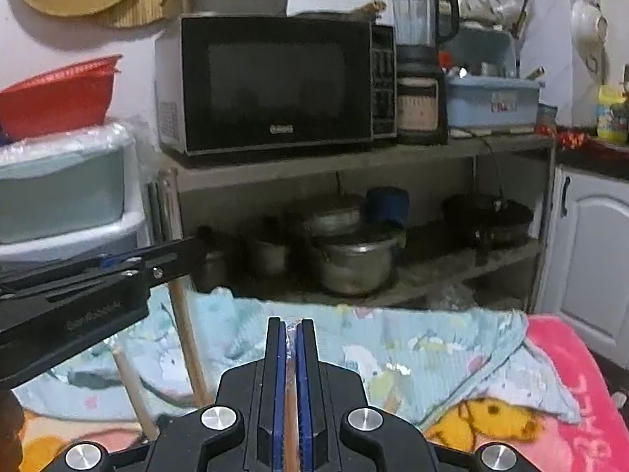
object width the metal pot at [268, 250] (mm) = 114
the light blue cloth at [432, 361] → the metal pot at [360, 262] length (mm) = 477
